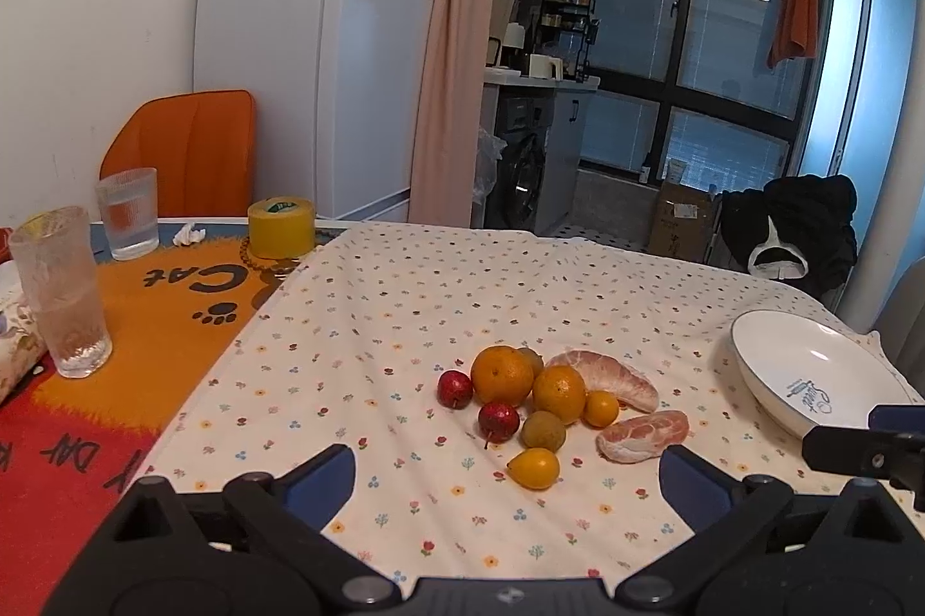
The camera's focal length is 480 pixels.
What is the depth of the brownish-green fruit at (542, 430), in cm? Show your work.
Real span ~ 2.7 cm
Edge pixels: (522, 427), (565, 434)
Apparent span = sqrt((565 - 522)**2 + (434 - 427)**2) = 44 px
Distance = focal length * real span / apparent span = 480 * 2.7 / 44 = 29.5 cm
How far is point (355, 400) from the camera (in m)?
0.295
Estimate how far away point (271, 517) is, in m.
0.075
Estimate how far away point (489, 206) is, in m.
1.725
